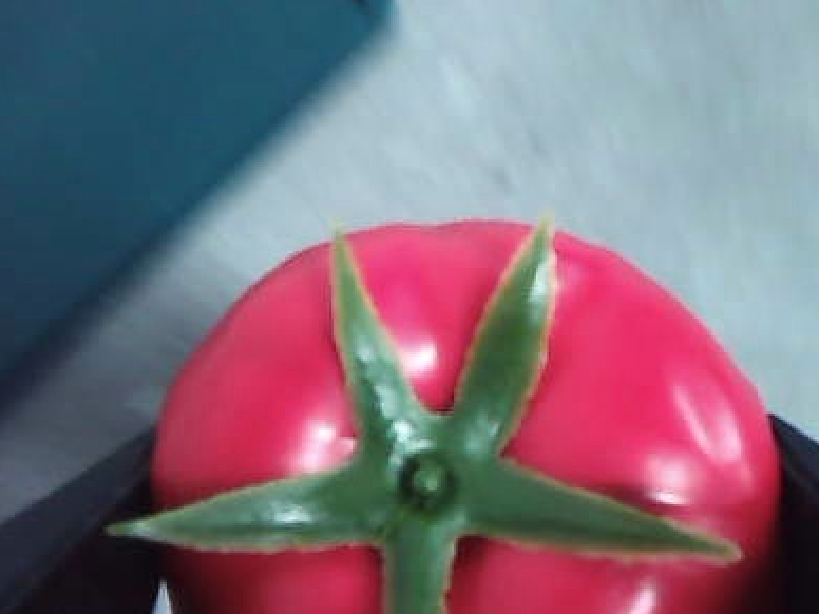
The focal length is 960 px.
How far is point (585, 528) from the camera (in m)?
0.100
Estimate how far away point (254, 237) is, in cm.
33.7
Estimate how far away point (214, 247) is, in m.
0.332
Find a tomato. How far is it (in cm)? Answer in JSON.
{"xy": [446, 612], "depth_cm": 10.4}
